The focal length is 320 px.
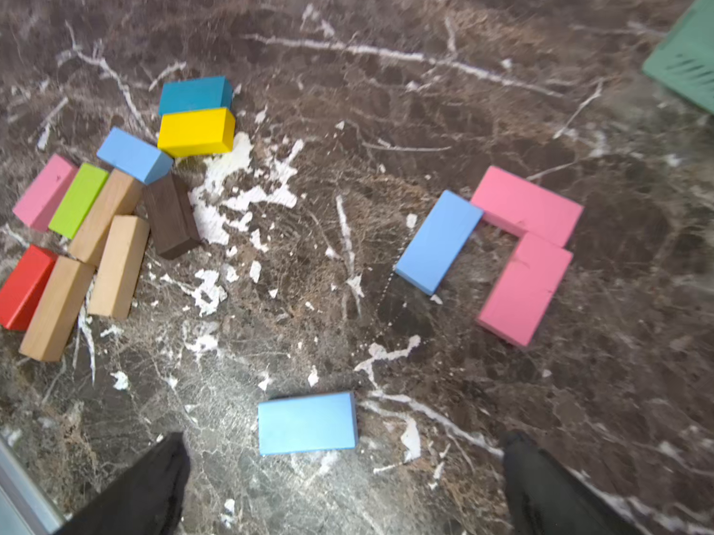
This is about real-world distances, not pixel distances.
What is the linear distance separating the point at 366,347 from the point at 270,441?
81 millimetres

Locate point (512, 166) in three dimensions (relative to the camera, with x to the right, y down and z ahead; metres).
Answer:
(0.109, -0.066, 0.231)

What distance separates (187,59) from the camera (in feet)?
0.983

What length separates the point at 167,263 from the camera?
25.2cm

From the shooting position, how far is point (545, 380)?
0.648ft

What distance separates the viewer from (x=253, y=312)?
0.233 meters

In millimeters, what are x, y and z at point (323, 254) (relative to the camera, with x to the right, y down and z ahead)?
(-25, -9, 236)

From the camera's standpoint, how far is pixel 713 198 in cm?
20.9

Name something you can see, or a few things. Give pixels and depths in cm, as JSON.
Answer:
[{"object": "lone blue block", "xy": [307, 422], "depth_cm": 19.5}]

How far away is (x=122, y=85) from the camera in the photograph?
0.304m

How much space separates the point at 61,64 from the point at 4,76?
0.245 feet

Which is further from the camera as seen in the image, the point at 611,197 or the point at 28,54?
the point at 28,54

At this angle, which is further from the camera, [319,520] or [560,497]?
[319,520]

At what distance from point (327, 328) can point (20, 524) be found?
260 millimetres

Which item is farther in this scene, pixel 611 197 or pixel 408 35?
pixel 408 35

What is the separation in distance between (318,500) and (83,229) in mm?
266

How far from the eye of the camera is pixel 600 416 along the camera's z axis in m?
0.190

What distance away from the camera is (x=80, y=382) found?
239 mm
